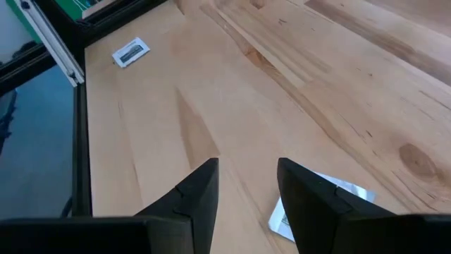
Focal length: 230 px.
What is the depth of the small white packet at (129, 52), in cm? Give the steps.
Physical size ≈ 5.2 cm
Opposite edges: (116, 62), (144, 43)
Apparent size = √((144 - 116)² + (62 - 43)²) = 34 px
Depth = focal length · physical size / apparent size = 230 · 5.2 / 34 = 35.2 cm
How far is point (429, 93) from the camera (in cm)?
17.6
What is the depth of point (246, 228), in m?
0.163
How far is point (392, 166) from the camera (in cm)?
15.7
